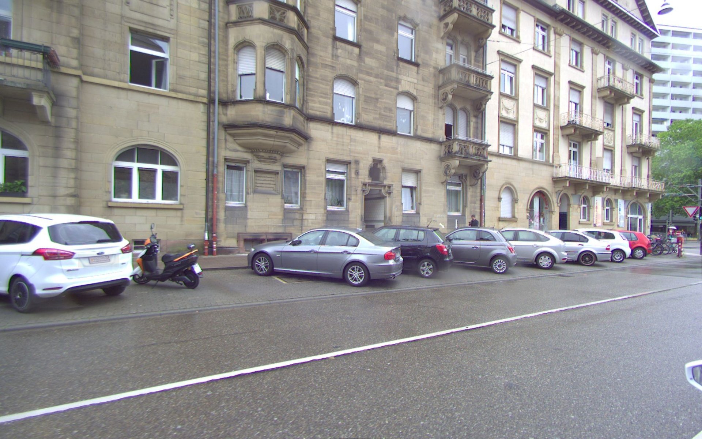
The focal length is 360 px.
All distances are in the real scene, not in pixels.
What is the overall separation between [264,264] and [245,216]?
4479mm

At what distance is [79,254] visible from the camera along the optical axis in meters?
6.23

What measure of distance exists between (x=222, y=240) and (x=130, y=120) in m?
4.80

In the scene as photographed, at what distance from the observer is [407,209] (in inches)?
725

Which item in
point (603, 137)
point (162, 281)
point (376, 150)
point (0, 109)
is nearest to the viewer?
point (162, 281)

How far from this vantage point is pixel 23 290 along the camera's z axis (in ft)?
19.3

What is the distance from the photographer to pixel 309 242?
31.1 feet

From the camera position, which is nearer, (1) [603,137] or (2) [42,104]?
(2) [42,104]

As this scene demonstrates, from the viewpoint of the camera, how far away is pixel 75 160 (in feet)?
36.1

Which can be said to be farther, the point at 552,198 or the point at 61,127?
the point at 552,198

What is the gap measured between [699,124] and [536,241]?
7956 centimetres

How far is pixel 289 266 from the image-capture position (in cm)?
972

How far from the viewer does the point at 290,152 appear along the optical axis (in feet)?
48.4

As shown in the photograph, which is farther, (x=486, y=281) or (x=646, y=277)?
(x=646, y=277)

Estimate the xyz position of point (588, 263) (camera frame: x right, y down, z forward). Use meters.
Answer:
(10.07, 1.69, 15.48)

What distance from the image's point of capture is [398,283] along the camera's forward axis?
9.33 metres

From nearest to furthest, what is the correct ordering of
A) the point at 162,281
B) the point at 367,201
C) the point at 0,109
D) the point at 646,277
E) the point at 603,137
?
1. the point at 162,281
2. the point at 0,109
3. the point at 646,277
4. the point at 367,201
5. the point at 603,137

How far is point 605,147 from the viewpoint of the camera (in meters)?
29.5

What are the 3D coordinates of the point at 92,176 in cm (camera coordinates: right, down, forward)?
(-818, -137, 1127)

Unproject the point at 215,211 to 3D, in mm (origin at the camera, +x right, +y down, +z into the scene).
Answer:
(-5075, -370, 13223)

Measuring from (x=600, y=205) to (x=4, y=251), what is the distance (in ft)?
112

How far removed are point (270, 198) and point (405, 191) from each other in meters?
7.67

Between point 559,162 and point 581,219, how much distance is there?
5515mm
